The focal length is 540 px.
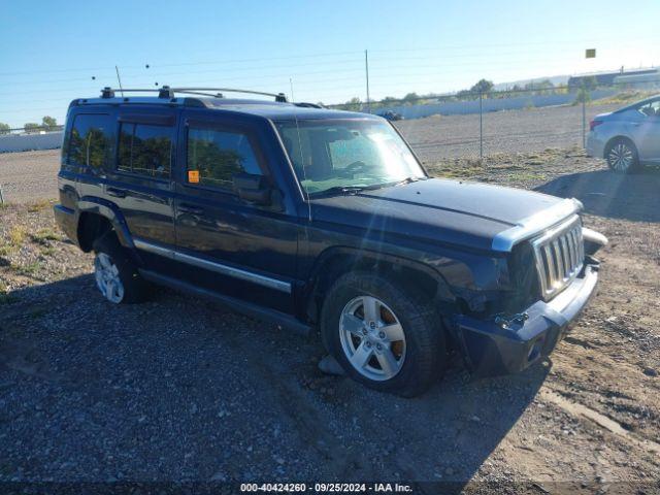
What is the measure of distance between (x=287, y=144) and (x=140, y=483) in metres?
2.45

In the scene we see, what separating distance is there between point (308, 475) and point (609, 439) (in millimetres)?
1789

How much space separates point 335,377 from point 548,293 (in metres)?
1.60

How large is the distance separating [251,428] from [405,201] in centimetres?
184

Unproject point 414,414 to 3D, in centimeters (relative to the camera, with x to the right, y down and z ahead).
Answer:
(54, 108, 350)

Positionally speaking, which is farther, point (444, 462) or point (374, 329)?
point (374, 329)

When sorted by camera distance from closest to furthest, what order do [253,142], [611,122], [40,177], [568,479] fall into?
[568,479]
[253,142]
[611,122]
[40,177]

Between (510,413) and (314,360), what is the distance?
1.52 meters

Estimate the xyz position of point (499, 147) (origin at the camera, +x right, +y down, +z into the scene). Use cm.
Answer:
(575, -338, 1830)

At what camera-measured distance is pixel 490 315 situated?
326 centimetres

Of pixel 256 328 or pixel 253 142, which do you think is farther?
pixel 256 328

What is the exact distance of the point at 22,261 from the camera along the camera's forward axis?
709cm

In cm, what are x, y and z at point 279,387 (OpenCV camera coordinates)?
(-36, 101, 391)

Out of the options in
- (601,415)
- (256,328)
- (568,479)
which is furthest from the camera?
(256,328)

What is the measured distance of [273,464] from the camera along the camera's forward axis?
3.09 meters

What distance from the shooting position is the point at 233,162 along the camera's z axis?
4258 mm

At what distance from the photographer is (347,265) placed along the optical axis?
148 inches

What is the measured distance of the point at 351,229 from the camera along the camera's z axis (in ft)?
11.8

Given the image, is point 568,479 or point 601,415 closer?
point 568,479

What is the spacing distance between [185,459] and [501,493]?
1.77m

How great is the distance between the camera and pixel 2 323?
209 inches

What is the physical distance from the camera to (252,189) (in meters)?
3.82

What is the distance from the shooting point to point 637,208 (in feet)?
28.2
